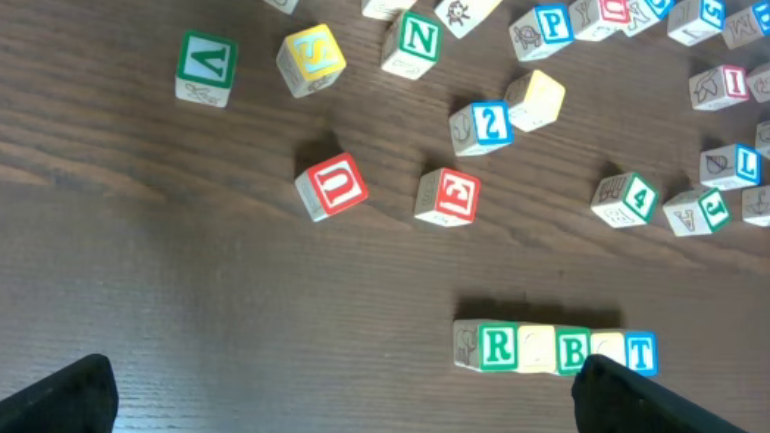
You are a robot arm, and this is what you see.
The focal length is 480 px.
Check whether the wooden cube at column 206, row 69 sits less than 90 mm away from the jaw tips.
no
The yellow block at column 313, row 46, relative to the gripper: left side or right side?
left
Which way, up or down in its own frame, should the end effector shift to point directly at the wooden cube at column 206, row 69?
up
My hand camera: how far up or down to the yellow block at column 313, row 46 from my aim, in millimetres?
37 up
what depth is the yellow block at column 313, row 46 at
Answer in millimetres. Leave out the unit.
288
